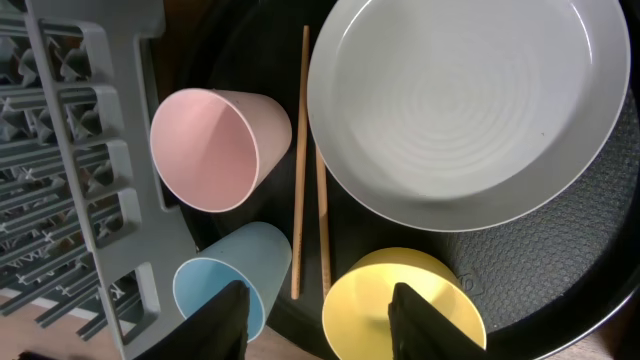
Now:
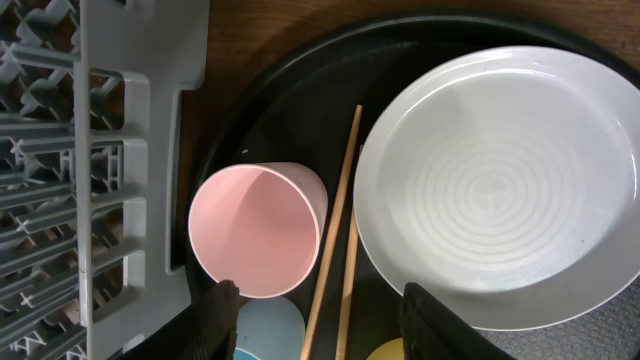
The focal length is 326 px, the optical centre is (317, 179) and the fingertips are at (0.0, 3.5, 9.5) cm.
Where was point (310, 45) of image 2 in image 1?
out of view
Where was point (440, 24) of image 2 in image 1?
out of view
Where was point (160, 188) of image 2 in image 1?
[139, 131]
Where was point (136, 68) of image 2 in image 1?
[89, 18]
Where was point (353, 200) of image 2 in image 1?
[309, 122]
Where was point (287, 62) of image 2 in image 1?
out of view
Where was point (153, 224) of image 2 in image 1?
[138, 165]
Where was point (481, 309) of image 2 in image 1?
[448, 213]
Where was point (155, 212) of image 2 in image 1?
[138, 154]
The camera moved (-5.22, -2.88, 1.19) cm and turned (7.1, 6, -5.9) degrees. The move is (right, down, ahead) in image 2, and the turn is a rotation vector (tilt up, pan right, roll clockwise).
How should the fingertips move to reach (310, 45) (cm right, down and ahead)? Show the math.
Match in image 1: out of view, so can't triangulate
Depth ≈ 21.8 cm
Right of the camera = (x - centre x) · depth / focal length = (310 - 317) · 21.8 / 326 = -0.5 cm
Down from the camera = (y - centre y) · depth / focal length = (45 - 179) · 21.8 / 326 = -9.0 cm
From the fingertips = (right, down, depth) - fingertips = (-0.5, -9.0, 21.8) - (0.0, 3.5, 9.5) = (-0.5, -12.5, 12.3) cm
Would closing now pinch that exact spot? no
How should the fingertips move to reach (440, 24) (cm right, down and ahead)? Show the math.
Match in image 1: out of view, so can't triangulate
Depth ≈ 20.2 cm
Right of the camera = (x - centre x) · depth / focal length = (440 - 317) · 20.2 / 326 = 7.6 cm
Down from the camera = (y - centre y) · depth / focal length = (24 - 179) · 20.2 / 326 = -9.6 cm
From the fingertips = (right, down, depth) - fingertips = (7.6, -9.6, 20.2) - (0.0, 3.5, 9.5) = (7.6, -13.1, 10.7) cm
Would closing now pinch that exact spot? no
